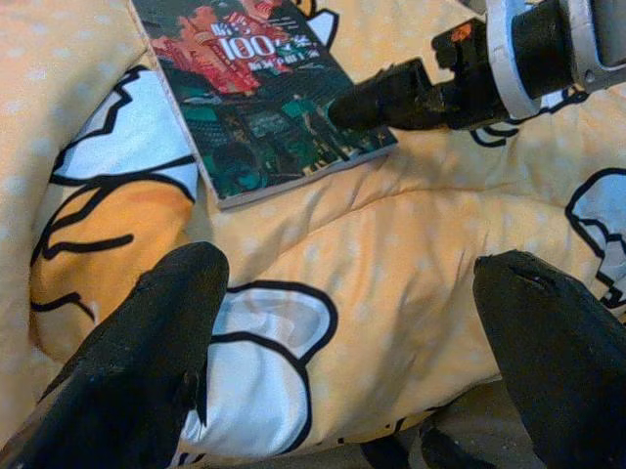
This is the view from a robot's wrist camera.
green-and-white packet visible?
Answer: no
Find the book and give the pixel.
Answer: (264, 92)
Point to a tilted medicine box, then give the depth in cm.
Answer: not visible
